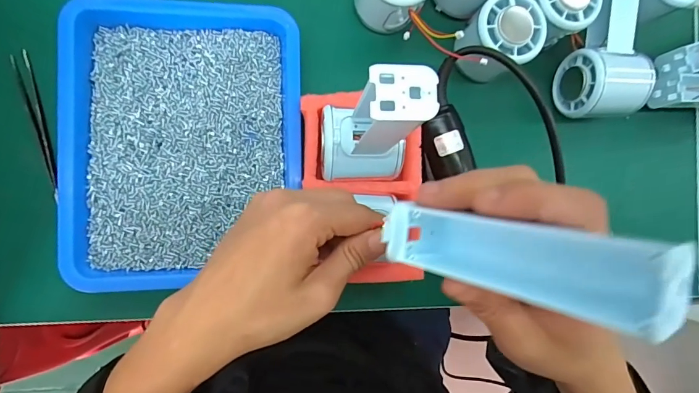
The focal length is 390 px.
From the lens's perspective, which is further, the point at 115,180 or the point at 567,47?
the point at 567,47

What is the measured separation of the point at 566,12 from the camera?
313mm

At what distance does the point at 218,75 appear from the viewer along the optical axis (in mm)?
317

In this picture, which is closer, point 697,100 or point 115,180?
point 115,180

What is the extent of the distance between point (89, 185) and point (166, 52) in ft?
0.39

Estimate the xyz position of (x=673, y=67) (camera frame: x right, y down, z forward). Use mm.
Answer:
(301, -120, 362)

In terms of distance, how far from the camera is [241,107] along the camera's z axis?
1.052 ft

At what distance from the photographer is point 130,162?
0.982ft

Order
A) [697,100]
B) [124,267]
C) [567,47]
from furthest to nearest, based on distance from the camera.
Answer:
[697,100]
[567,47]
[124,267]

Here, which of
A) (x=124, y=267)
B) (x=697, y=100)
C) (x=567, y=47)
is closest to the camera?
(x=124, y=267)

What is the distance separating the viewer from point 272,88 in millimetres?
323

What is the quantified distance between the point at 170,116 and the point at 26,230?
17.1 centimetres

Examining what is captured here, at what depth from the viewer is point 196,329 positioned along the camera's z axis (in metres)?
0.20

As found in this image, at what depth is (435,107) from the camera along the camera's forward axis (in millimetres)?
182

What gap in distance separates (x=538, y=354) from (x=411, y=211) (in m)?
0.09

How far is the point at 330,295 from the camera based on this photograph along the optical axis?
204 mm

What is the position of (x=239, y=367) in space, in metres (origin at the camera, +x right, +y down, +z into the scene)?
(-0.074, 0.116, 0.263)

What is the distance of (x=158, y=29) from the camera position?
31.2cm

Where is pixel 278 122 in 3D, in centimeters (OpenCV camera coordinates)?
(-5.8, -6.1, 32.2)

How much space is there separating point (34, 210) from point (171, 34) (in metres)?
0.20

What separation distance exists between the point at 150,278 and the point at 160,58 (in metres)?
0.17

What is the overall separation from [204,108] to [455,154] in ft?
0.68

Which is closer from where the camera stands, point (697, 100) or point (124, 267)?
point (124, 267)
